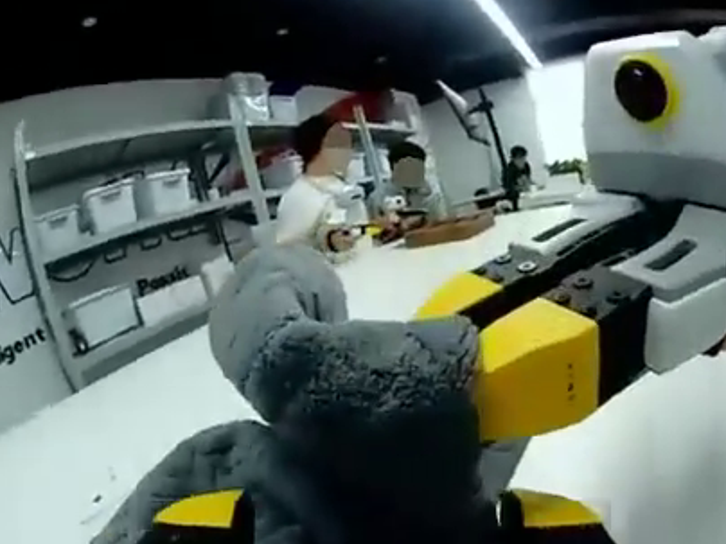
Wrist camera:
**Quick one: depth of the towel at pixel (x=360, y=438)? Report lengths in m.**
0.073 meters.

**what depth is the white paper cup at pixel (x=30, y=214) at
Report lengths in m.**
I'd need a view that shows the white paper cup, and this one doesn't.

